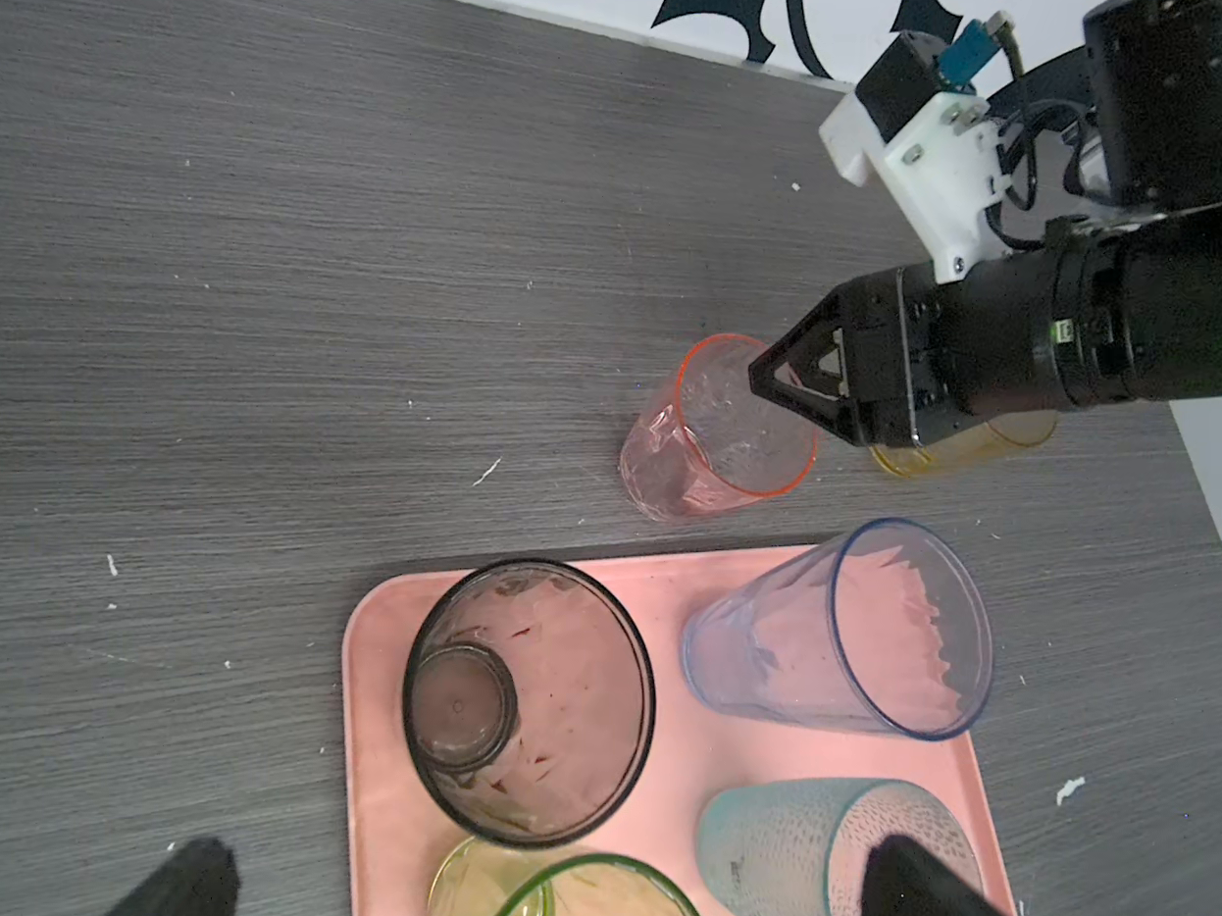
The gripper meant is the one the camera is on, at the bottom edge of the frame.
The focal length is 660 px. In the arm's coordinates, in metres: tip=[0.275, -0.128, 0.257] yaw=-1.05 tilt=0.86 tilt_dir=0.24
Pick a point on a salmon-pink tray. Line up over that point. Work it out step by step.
Salmon-pink tray: at (713, 751)
Going straight down, the gripper lands at: (378, 799)
Offset right in the image ≈ 0.184 m
Offset up in the image ≈ 0.020 m
Image right, in the arm's axes = (cos(yaw), sin(yaw)) = (cos(-1.05), sin(-1.05)) = (0.498, -0.867)
Image up, in the arm's axes = (-sin(yaw), cos(yaw)) = (0.867, 0.498)
Move = offset right × image right + offset up × image up = 0.184 × (0.498, -0.867) + 0.020 × (0.867, 0.498) = (0.109, -0.150) m
Goal = tip + move = (0.275, -0.128) + (0.109, -0.150) = (0.384, -0.278) m
Distance to move = √(0.109² + (-0.150)²) = 0.185 m
Lined up before the move (within 0.02 m)? 0.185 ≥ 0.02, so no
